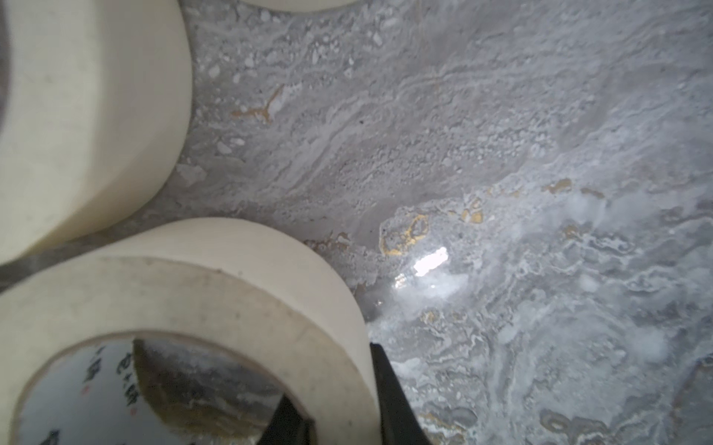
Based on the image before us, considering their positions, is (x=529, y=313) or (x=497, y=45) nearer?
(x=497, y=45)

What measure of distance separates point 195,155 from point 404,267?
0.297 feet

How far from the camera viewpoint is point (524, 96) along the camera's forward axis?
0.093 meters

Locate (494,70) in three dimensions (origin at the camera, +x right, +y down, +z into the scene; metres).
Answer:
(0.054, -0.050, 0.091)

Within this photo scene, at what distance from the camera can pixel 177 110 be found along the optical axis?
0.266 feet

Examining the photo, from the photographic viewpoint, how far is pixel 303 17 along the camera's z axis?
8.4cm

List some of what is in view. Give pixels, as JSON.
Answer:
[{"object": "held roll", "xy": [231, 277]}]

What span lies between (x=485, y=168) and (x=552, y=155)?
0.088 ft

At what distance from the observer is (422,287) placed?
0.351 ft

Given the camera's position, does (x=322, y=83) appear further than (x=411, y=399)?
No

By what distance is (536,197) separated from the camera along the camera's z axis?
101mm

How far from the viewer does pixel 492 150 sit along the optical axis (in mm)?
97

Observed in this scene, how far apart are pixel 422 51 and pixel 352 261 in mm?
77

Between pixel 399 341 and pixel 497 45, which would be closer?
pixel 497 45

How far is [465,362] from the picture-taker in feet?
0.382

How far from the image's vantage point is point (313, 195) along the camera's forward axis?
0.318 feet

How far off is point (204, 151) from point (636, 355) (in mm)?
211

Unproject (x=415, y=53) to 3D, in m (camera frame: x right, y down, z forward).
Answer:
(0.025, -0.054, 0.088)
